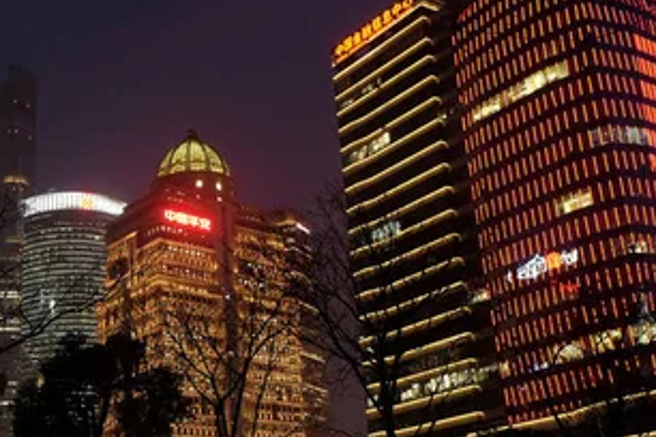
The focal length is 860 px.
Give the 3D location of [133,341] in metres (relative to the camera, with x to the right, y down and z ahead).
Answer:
(-13.40, 8.59, 58.63)

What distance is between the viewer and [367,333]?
36.0 meters

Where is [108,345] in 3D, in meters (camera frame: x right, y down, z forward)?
(-14.93, 8.74, 57.48)

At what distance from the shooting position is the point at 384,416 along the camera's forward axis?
32126mm

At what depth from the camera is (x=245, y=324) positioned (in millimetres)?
40393

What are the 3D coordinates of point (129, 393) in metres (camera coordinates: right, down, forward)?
(-13.66, 12.12, 58.45)

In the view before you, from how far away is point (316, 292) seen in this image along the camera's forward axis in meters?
33.4

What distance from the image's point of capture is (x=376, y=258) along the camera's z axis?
3518cm

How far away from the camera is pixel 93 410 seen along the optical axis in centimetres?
5575

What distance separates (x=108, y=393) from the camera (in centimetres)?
5534

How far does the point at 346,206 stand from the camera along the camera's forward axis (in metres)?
34.9

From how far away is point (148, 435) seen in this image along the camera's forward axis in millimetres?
58793
